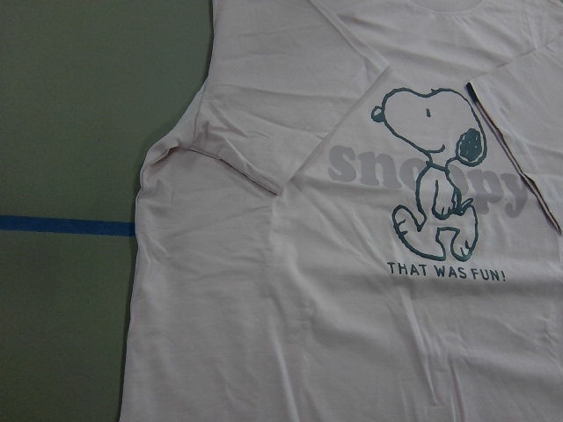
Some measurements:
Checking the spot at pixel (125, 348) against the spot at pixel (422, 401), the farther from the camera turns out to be the spot at pixel (422, 401).
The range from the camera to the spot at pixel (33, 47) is 30.6 cm.
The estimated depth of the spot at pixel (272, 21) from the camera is 36.7 cm.
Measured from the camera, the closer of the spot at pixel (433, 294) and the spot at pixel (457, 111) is the spot at pixel (433, 294).
